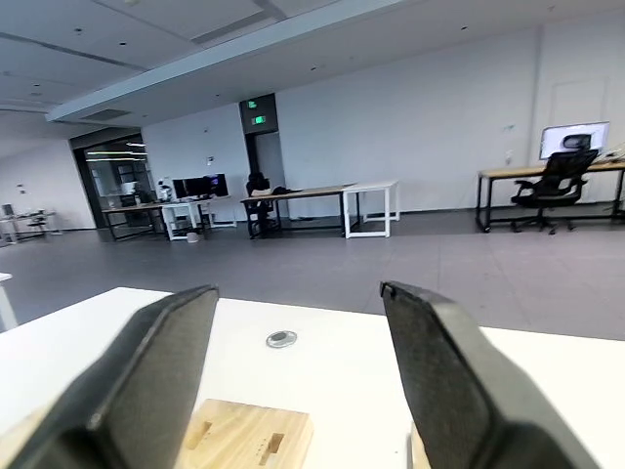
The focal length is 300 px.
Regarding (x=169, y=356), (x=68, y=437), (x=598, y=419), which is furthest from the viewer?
(x=598, y=419)

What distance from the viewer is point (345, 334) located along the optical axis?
451 millimetres

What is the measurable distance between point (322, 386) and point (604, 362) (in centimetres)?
31.7

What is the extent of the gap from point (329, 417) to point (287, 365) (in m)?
0.11

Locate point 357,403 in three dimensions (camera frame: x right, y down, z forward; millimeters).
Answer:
(53, 159, 321)

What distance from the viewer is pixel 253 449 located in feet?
0.78

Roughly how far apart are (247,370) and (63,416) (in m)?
0.38

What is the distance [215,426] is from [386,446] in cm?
15.4

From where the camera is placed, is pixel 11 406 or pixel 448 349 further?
pixel 11 406

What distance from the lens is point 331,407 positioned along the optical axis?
0.32 m

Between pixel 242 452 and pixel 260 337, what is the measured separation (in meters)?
0.24

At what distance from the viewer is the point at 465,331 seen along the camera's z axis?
63 millimetres

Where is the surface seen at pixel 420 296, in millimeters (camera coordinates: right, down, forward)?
(28, 11, 76)

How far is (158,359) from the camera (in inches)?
2.50

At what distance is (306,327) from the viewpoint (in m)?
0.48

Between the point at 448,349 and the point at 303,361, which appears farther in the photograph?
the point at 303,361

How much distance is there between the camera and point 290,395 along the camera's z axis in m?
0.35

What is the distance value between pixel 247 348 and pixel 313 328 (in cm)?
10.7

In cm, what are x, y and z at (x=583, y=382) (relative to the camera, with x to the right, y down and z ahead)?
(28.8, 13.3, 30.7)

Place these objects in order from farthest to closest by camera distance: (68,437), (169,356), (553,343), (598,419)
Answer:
(553,343) → (598,419) → (169,356) → (68,437)

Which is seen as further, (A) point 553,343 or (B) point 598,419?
(A) point 553,343

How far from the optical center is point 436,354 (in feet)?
0.22

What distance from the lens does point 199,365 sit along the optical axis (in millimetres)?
85
